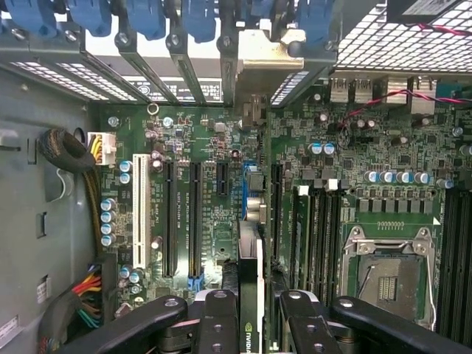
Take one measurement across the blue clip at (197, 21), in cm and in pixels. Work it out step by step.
Real size ≈ 1.2 cm
Edge pixels: (182, 21), (215, 21)
Size in pixels = 215 − 182 = 33 px
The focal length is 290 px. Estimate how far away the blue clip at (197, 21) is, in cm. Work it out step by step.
Distance from the camera = focal length × real size / size in pixels = 290 × 1.2 / 33 = 10.5 cm
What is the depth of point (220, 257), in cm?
23.2
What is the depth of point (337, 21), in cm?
11.5
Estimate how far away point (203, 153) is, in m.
0.226
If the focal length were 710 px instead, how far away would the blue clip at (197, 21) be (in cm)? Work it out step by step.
Distance from the camera = focal length × real size / size in pixels = 710 × 1.2 / 33 = 25.8 cm
